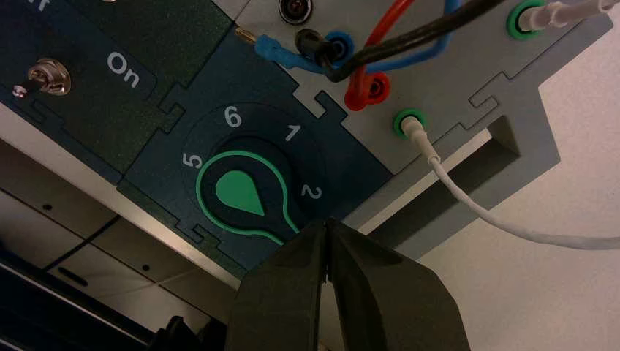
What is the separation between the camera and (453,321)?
2.74 inches

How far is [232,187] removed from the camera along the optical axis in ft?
0.450

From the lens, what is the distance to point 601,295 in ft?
0.896

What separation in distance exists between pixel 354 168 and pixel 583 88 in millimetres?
177

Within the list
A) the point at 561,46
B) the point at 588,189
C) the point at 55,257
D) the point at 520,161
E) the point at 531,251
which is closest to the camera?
the point at 561,46

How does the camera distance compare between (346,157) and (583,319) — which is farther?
(583,319)

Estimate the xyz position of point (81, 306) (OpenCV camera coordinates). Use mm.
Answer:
(-236, 138, 320)

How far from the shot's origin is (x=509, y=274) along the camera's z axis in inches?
10.76

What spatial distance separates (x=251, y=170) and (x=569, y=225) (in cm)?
26.4

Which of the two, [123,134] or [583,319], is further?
[583,319]

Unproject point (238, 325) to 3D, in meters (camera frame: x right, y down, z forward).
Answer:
(-0.016, 0.034, 0.069)

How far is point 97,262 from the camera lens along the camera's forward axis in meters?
0.407

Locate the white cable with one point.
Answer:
(480,211)

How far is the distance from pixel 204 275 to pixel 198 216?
0.338m

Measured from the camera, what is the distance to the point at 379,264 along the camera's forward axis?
8.9cm

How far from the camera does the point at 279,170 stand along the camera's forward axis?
136 millimetres

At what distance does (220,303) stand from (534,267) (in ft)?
1.291

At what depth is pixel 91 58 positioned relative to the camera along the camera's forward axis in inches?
5.56
